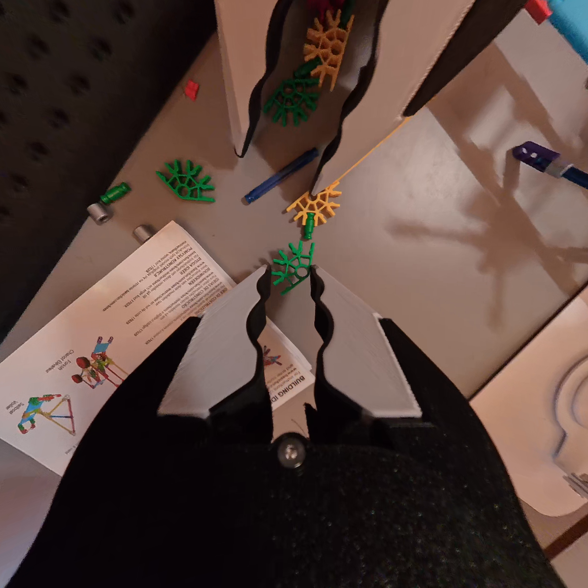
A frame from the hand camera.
Prompt: At what distance from the camera does the instruction booklet seen at (95, 334) appear? Tell me briefly.
Response: Close to 15.9 centimeters.

Prompt: Find the distance between the bright green snowflake-shaped connector seen at (294, 267) and the camera. Tell me briefly.
Response: 15.1 centimeters.

Prompt: Of pixel (559, 351) and pixel (166, 7), which lies nearer to the camera? Answer in a sentence.
Response: That's pixel (166, 7).

Prompt: Is pixel (368, 0) at a shallower depth than pixel (390, 364)?
Response: No.

Prompt: Which one is more in the foreground, pixel (309, 234) or pixel (576, 386)? Answer in a sentence.
Response: Pixel (309, 234) is closer to the camera.

Prompt: How far back from the lens is pixel (285, 379)? Tell me briefly.
Response: Around 18.2 centimeters.

Prompt: Say how far the bright green snowflake-shaped connector seen at (294, 267) is from the instruction booklet seen at (95, 334). Tell me briefly.
Response: Somewhere around 13.5 centimeters.

